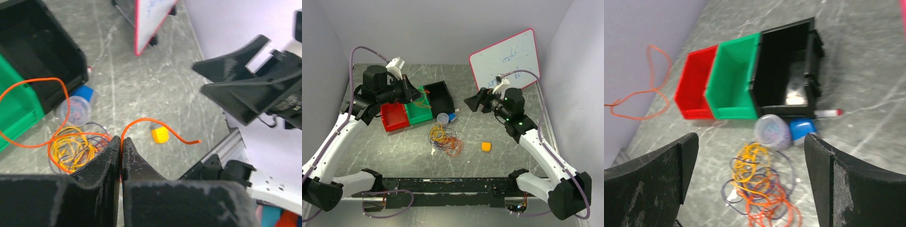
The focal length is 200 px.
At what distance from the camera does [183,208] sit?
31mm

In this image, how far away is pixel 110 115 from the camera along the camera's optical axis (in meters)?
0.484

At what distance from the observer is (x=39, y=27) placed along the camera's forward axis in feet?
1.253

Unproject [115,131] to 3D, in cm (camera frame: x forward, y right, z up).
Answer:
(48.6, -8.6, -4.4)

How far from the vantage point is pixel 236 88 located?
0.274m

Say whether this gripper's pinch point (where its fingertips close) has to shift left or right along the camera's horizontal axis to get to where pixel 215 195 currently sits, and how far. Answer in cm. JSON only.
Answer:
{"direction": "right", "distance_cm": 3.1}

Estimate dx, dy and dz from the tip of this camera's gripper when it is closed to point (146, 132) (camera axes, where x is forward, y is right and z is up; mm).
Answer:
(400, 8, -31)

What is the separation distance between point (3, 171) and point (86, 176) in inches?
13.97

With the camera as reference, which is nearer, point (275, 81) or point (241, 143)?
point (275, 81)

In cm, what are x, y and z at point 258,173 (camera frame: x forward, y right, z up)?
(53.8, 27.0, -15.1)

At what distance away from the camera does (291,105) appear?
1.017 feet

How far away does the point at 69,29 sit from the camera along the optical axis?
1.474ft

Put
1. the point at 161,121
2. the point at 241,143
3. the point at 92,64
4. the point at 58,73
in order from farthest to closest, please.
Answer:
1. the point at 241,143
2. the point at 161,121
3. the point at 92,64
4. the point at 58,73

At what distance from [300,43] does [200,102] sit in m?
0.434

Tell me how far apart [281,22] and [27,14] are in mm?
671

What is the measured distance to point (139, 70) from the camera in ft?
1.856

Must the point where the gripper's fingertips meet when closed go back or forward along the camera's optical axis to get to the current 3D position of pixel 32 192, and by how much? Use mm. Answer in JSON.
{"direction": "back", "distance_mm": 117}

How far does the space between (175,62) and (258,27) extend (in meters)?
0.278

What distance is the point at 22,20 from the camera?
1.227 ft

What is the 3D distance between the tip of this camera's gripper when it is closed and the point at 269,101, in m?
0.212

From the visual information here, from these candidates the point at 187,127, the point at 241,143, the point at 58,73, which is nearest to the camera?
the point at 58,73

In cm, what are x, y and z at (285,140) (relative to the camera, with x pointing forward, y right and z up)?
(74.2, 46.0, -9.5)

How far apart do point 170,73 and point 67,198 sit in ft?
2.085

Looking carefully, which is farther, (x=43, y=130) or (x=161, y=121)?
(x=161, y=121)

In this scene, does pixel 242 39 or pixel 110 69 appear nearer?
pixel 110 69

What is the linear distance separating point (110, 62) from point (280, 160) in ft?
2.286

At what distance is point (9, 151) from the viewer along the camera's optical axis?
0.339 meters
